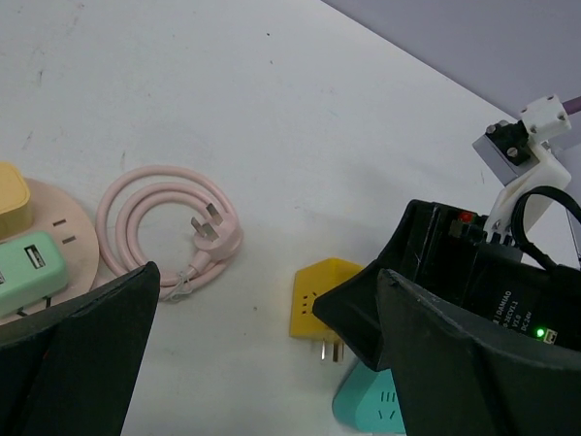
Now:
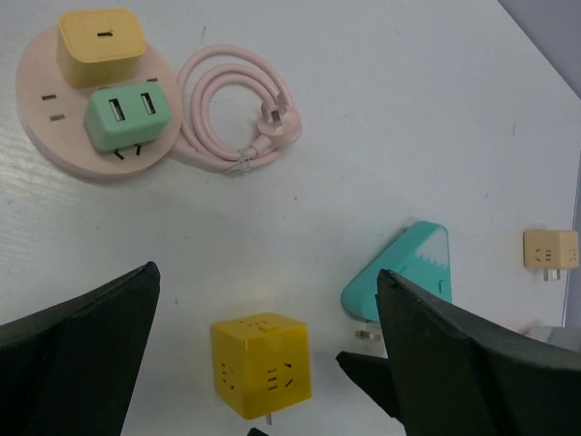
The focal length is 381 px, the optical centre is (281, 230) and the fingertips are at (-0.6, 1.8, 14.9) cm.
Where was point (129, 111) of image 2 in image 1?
[10, 271]
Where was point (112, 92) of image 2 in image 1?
out of view
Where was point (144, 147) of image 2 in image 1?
[54, 297]
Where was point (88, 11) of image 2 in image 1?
out of view
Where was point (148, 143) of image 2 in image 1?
[58, 292]
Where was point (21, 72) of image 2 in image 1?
out of view
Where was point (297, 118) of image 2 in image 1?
[234, 225]
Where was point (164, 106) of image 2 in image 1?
[56, 254]
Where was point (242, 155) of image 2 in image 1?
[180, 278]
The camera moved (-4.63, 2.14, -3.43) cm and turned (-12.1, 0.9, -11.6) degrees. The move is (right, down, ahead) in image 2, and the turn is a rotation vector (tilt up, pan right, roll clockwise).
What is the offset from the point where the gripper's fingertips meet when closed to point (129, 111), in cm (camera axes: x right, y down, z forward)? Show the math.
Match in image 1: (10, 271)
Lens distortion: small
With the camera's turn undone = (10, 271) rotated by (12.1, -0.9, 11.6) degrees = (2, 133)
Parallax in x = 2 - 129 = -127 px
Pixels from centre = 2 - 281 = -279 px
Depth = (focal length × move right - pixels from centre × move ahead) / parallax = (381 × (-4.63) - (-279) × (-3.43)) / (-127) = (-1764.03 - 956.97) / (-127) = -2721 / (-127) = 21.4 cm
Right of the camera = (x - centre x) × depth / focal length = (129 - 281) × 21.4 / 381 = -8.5 cm
Down from the camera = (y - centre y) × depth / focal length = (111 - 230) × 21.4 / 381 = -6.7 cm
From the fingertips = (right, down, depth) - fingertips = (-8.5, -6.7, 21.4) - (-0.6, 1.8, 14.9) = (-7.9, -8.5, 6.5) cm
Would the fingertips close on that exact spot? no
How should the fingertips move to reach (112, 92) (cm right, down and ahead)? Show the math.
Match in image 1: out of view, so can't triangulate
Estimated depth ≈ 20.7 cm
Right of the camera ≈ -9.3 cm
Down from the camera ≈ -7.6 cm
From the fingertips = (right, down, depth) - fingertips = (-9.3, -7.6, 20.7) - (-0.6, 1.8, 14.9) = (-8.7, -9.4, 5.8) cm
Would the fingertips close on that exact spot? no
